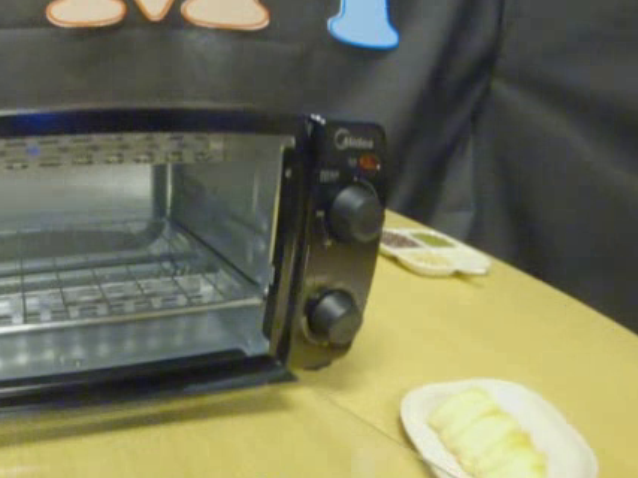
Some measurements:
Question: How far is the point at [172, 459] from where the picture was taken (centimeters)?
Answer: Estimated at 23.4 cm.

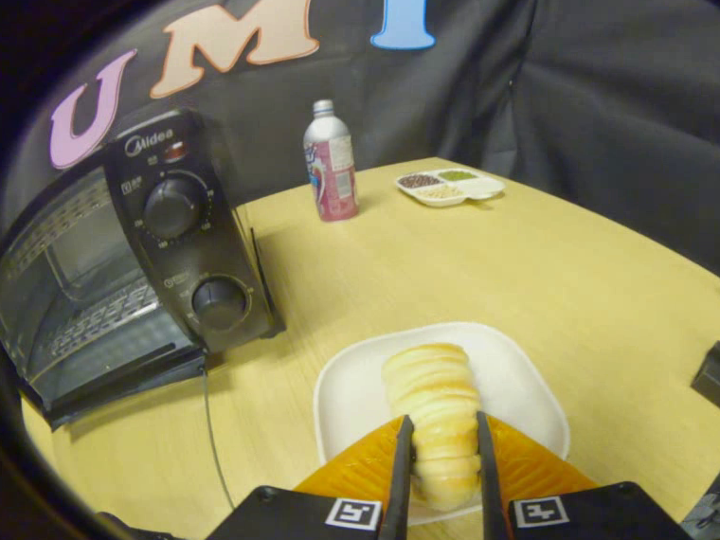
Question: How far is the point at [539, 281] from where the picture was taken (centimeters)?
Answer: Estimated at 25.5 cm.

